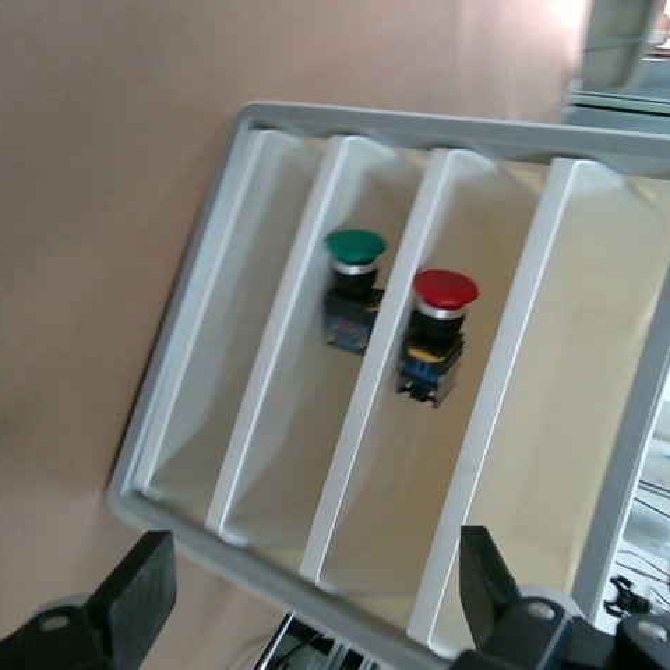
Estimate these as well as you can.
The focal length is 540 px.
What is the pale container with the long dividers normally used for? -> Keeping small items sorted and separated
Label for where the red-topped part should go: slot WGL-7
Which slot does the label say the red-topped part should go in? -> The label says it should go in slot WGL-7.
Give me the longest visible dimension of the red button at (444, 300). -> 36 mm
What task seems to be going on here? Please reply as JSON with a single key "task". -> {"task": "sorting push buttons into the compartments of a tray"}
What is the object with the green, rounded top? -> It is a push button with a mushroom-shaped head.
